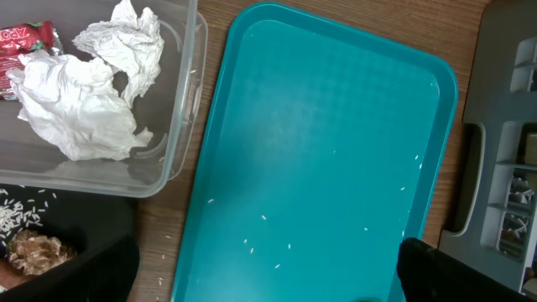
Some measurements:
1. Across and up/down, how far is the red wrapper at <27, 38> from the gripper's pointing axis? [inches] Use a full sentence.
To line the gripper up with the red wrapper at <27, 38> in its own frame, it should move 8.6 inches left and 2.2 inches up.
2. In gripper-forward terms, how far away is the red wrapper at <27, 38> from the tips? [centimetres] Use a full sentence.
For the fingertips to be even with the red wrapper at <27, 38>, the arm must advance 19.4 centimetres.
